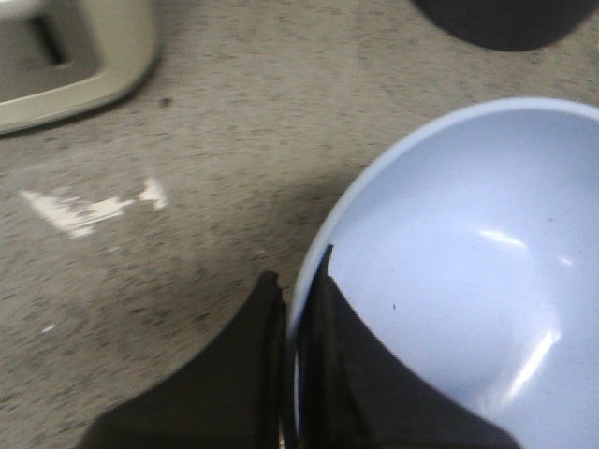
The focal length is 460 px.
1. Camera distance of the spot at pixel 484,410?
16.4 cm
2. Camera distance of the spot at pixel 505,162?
15.4 cm
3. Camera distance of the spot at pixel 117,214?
25.3 cm
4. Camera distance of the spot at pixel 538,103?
13.1 cm
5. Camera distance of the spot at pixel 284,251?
25.9 cm
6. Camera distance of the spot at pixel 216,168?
27.0 cm
